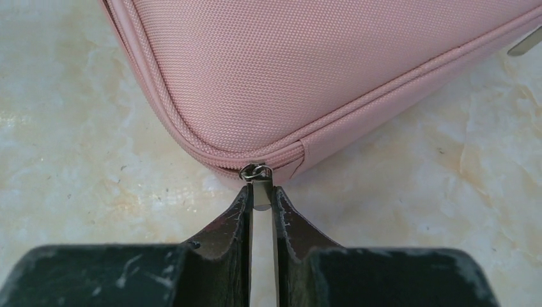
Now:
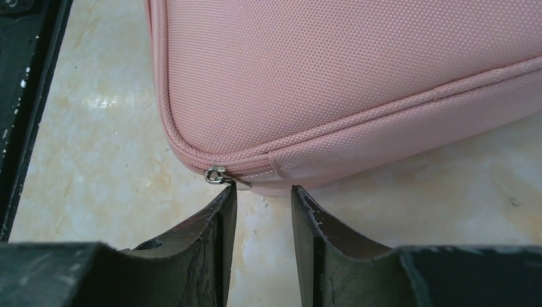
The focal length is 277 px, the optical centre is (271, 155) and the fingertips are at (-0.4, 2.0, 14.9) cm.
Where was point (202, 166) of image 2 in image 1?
[235, 165]
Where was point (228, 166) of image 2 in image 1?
[266, 159]
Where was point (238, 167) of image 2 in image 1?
[276, 159]
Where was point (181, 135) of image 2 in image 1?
[202, 139]
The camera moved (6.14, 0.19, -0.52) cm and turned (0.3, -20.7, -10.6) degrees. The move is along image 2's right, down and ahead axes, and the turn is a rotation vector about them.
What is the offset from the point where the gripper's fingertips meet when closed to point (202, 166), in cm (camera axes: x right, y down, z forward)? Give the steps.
In image 1: (235, 165)
Lens distortion: small
With the camera's turn undone = (235, 165) rotated by (-0.3, 20.7, 10.6) degrees = (334, 169)
Parallax in x = 334 - 202 = 132 px
Pixels from centre = 334 - 271 = 63 px
Depth = (focal length * move right - pixels from centre * move ahead) / parallax = (277 * 6.14 - 63 * (-0.52)) / 132 = (1700.78 - (-32.76)) / 132 = 1733.54 / 132 = 13.1 cm
Right of the camera = (x - centre x) * depth / focal length = (202 - 271) * 13.1 / 277 = -3.3 cm
Down from the camera = (y - centre y) * depth / focal length = (166 - 155) * 13.1 / 277 = 0.5 cm
From the fingertips = (right, down, depth) - fingertips = (-3.3, 0.5, 13.1) - (-0.4, 2.0, 14.9) = (-2.9, -1.5, -1.8) cm
Is that point where the fingertips would close? no
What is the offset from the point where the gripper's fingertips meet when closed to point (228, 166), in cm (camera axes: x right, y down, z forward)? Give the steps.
In image 1: (266, 159)
Lens distortion: small
With the camera's turn undone = (266, 159) rotated by (-0.3, 20.7, 10.6) degrees = (369, 169)
Parallax in x = 369 - 228 = 141 px
Pixels from centre = 369 - 271 = 98 px
Depth = (focal length * move right - pixels from centre * move ahead) / parallax = (277 * 6.14 - 98 * (-0.52)) / 141 = (1700.78 - (-50.96)) / 141 = 1751.74 / 141 = 12.4 cm
Right of the camera = (x - centre x) * depth / focal length = (228 - 271) * 12.4 / 277 = -1.9 cm
Down from the camera = (y - centre y) * depth / focal length = (166 - 155) * 12.4 / 277 = 0.5 cm
From the fingertips = (right, down, depth) - fingertips = (-1.9, 0.5, 12.4) - (-0.4, 2.0, 14.9) = (-1.5, -1.5, -2.5) cm
Is that point where the fingertips would close? no
